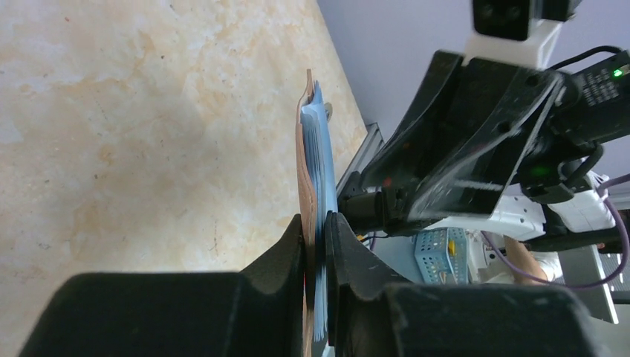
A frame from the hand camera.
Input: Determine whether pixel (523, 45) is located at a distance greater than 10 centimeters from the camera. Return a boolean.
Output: true
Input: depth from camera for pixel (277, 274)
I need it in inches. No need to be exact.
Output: 3
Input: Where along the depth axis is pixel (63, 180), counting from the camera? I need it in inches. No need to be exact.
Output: 8
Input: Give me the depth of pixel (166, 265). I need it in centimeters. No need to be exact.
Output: 26
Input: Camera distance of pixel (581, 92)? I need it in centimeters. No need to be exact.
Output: 24
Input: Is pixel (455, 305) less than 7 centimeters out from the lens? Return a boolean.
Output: true
